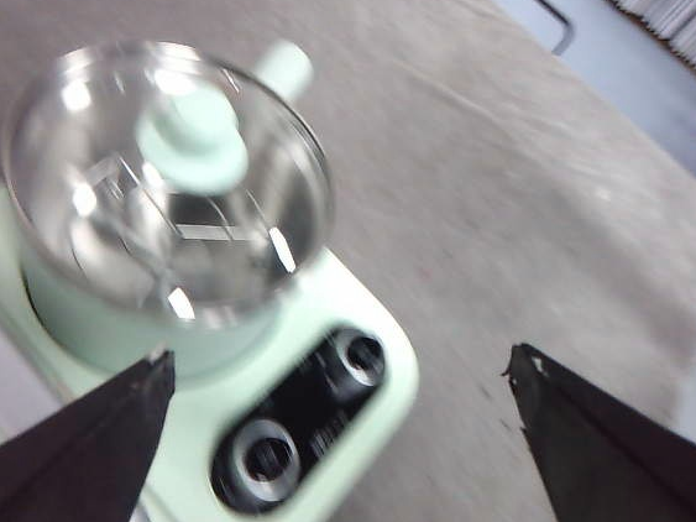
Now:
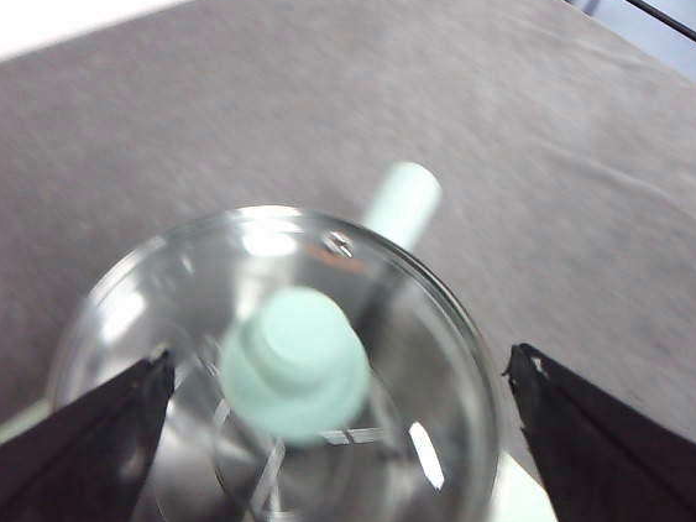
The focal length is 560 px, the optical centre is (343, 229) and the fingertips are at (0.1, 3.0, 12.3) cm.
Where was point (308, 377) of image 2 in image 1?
[203, 140]
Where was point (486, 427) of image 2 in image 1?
[325, 214]
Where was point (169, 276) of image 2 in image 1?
[105, 87]
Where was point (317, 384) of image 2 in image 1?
[208, 148]
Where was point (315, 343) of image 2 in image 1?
[211, 121]
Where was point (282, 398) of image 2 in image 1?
[182, 156]
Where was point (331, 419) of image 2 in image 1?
[215, 178]
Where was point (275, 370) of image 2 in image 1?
[182, 131]
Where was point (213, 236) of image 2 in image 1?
[138, 62]
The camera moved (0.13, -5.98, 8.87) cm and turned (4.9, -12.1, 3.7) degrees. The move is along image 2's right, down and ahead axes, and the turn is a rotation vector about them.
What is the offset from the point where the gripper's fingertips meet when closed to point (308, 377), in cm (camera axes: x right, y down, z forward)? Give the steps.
Match in image 1: (203, 140)
Lens distortion: small
Corrected for the turn = (203, 140) rotated by (-4.9, 12.1, -3.7) degrees = (321, 196)
Disparity in y = 196 − 377 = -181 px
Pixels from centre = 196 − 229 = -33 px
Depth = (focal length × move down − pixels from centre × move ahead) / disparity = (560 × (-5.98) − (-33) × 8.87) / (-181) = (-3348.8 − (-292.71)) / (-181) = -3056.09 / (-181) = 16.9 cm
Right of the camera = (x − centre x) × depth / focal length = (308 − 343) × 16.9 / 560 = -1.1 cm
Down from the camera = (y − centre y) × depth / focal length = (377 − 229) × 16.9 / 560 = 4.5 cm
From the fingertips = (right, down, depth) − fingertips = (-1.1, 4.5, 16.9) − (0.1, 3.0, 12.3) = (-1.2, 1.5, 4.6) cm
Between the fingers? no
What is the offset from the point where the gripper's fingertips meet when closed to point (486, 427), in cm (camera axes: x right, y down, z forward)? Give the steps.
Match in image 1: (325, 214)
Lens distortion: small
Corrected for the turn = (325, 214) rotated by (-4.9, 12.1, -3.7) degrees = (445, 260)
Disparity in y = 260 − 427 = -167 px
Pixels from centre = 260 − 229 = 31 px
Depth = (focal length × move down − pixels from centre × move ahead) / disparity = (560 × (-5.98) − 31 × 8.87) / (-167) = (-3348.8 − 274.97) / (-167) = -3623.77 / (-167) = 21.7 cm
Right of the camera = (x − centre x) × depth / focal length = (486 − 343) × 21.7 / 560 = 5.5 cm
Down from the camera = (y − centre y) × depth / focal length = (427 − 229) × 21.7 / 560 = 7.7 cm
From the fingertips = (right, down, depth) − fingertips = (5.5, 7.7, 21.7) − (0.1, 3.0, 12.3) = (5.4, 4.7, 9.4) cm
Between the fingers? no
